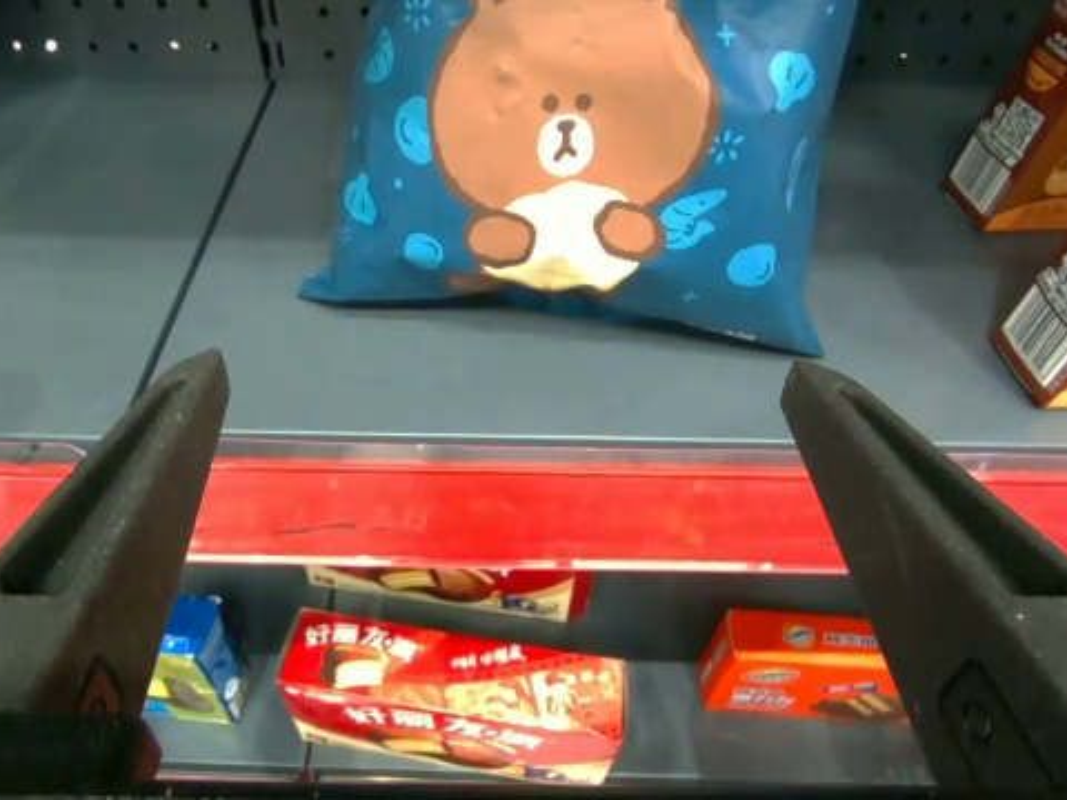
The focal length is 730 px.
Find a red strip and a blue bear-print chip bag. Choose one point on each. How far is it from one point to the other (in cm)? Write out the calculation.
Red strip: pixel (485, 510), depth ≈ 27.2 cm
Blue bear-print chip bag: pixel (585, 154), depth ≈ 23.5 cm
Difference across the image ≈ 12.4 cm
Depth difference = 27.2 − 23.5 = 3.7 cm
Distance = √(difference across the image² + depth difference²) = √(12.4² + 3.7²) = 12.9 cm
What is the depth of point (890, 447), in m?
0.101
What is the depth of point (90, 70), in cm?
45.9
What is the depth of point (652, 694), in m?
0.651
